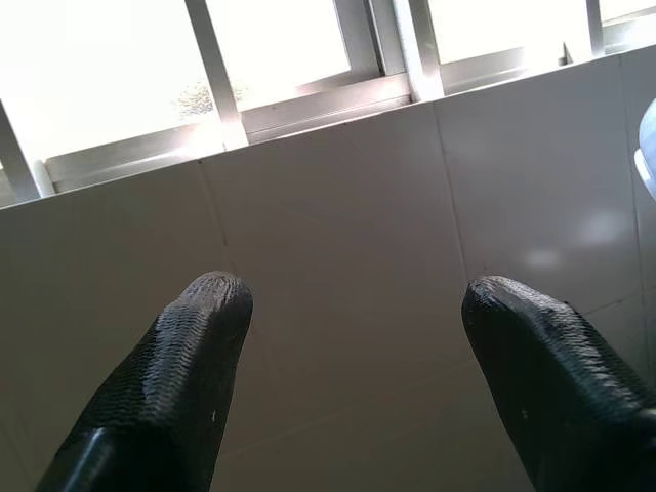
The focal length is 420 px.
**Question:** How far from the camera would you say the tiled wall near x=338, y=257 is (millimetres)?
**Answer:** 340 millimetres

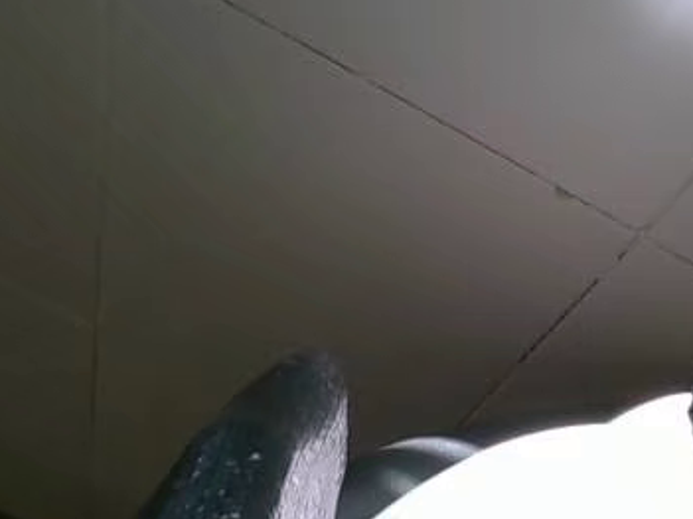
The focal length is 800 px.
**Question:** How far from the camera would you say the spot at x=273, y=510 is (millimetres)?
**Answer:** 65 millimetres

